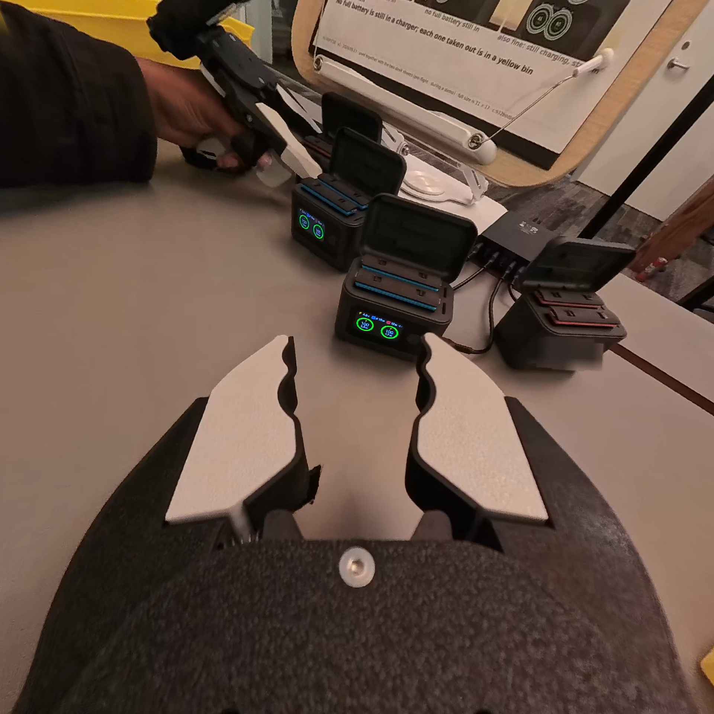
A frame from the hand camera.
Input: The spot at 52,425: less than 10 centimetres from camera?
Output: No.
